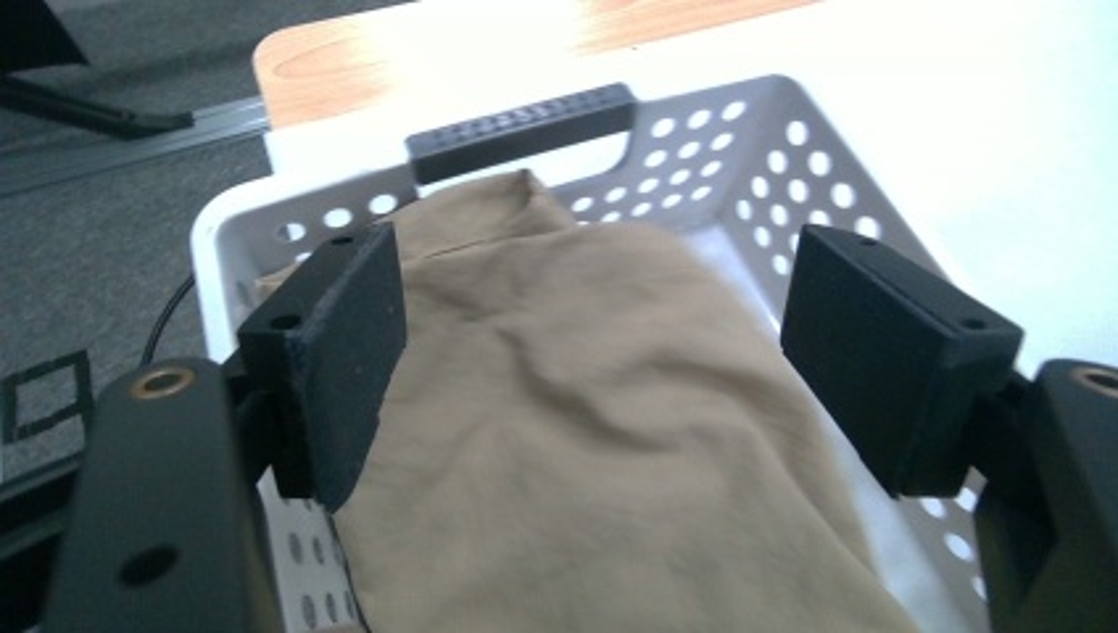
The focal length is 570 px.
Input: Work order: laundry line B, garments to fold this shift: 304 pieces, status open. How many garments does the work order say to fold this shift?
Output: The work order says to fold 304 pieces.
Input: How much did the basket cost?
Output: I can't tell the basket's price from the photo.
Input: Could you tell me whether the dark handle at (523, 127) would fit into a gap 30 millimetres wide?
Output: yes
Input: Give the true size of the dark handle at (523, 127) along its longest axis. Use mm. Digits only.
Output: 77
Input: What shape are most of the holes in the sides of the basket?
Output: Most of the holes are round or oval.
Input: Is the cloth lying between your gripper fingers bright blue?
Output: No, the cloth between my gripper fingers is tan or brown.
